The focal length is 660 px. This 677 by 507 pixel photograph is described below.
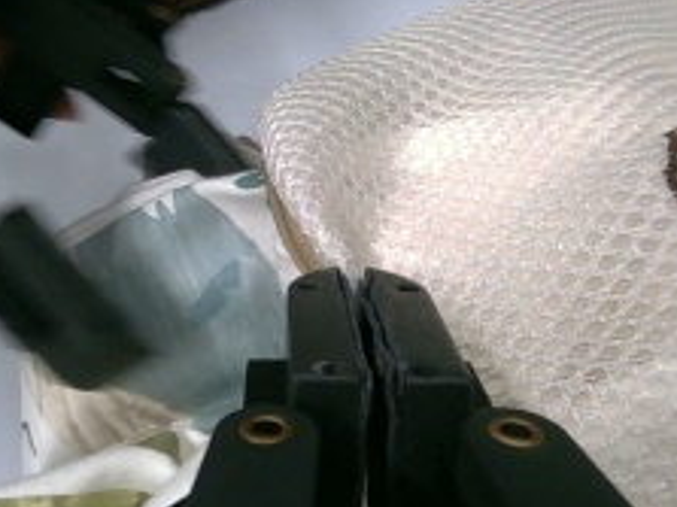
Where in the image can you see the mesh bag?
(614, 214)

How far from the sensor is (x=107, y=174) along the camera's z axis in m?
0.28

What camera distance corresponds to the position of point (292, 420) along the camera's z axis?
7.0cm

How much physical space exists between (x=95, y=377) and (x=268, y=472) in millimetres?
88

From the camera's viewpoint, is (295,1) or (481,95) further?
(295,1)

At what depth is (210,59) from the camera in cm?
31.0

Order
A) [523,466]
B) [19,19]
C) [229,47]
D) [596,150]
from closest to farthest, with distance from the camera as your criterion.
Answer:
[523,466] → [19,19] → [596,150] → [229,47]

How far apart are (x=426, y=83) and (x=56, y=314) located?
0.12m

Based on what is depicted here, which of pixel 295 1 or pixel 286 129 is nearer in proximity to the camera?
pixel 286 129

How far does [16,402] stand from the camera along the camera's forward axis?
9.11 inches

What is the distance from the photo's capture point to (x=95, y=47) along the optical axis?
0.555ft

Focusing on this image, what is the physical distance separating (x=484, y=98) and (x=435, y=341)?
5.01 inches

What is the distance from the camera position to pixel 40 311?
0.426 ft

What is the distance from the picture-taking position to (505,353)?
170mm

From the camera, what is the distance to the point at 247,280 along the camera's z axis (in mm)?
151

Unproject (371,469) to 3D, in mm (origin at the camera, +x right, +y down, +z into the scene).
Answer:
(4, 27, 82)

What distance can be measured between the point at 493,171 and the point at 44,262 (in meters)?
0.12

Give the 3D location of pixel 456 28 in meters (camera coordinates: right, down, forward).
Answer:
(0.034, -0.066, 0.200)
